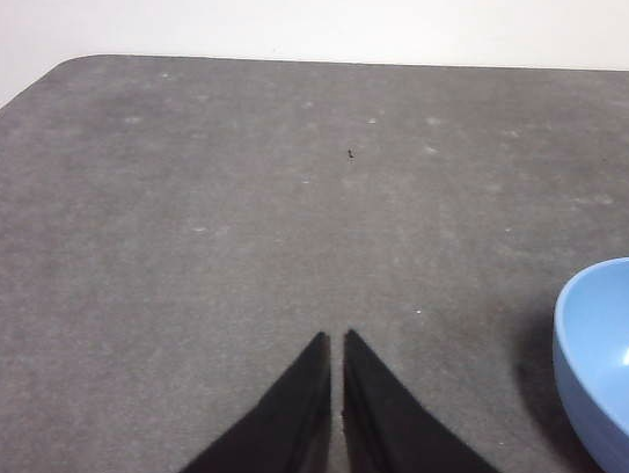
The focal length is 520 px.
From the camera, how far is the spot at pixel (527, 164) (millimetres)? Answer in JSON.
=> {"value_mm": 467}
How much farther away does the spot at pixel (287, 48) sit than the spot at pixel (206, 240) (millimetres)? Answer in JSON.
=> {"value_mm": 327}
How far does the spot at pixel (123, 405) lie from the point of view of this shot (millimetres)? Answer in JSON.
=> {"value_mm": 251}
Give me the range from the camera to the spot at pixel (393, 317). Report lengths in millimetres. Answer in JSON.
=> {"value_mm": 300}
Please report the distance between the lens and the spot at pixel (531, 326). Report lengths in millimetres. Answer in JSON.
=> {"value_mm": 297}
What is the distance between the camera and the spot at pixel (327, 343) (millimetres)? Answer in JSON.
=> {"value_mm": 115}
